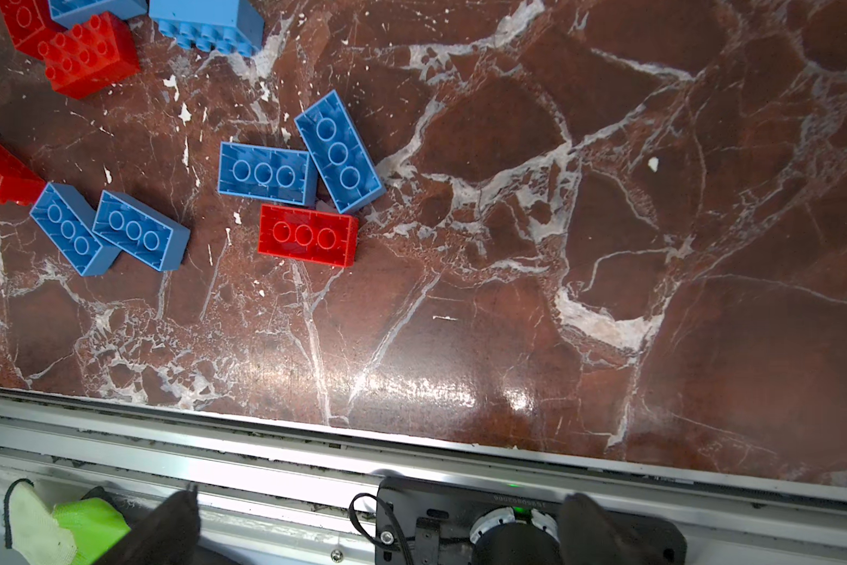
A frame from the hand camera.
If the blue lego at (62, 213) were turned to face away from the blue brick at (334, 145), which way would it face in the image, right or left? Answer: Left
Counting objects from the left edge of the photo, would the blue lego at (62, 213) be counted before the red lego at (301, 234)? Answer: Yes
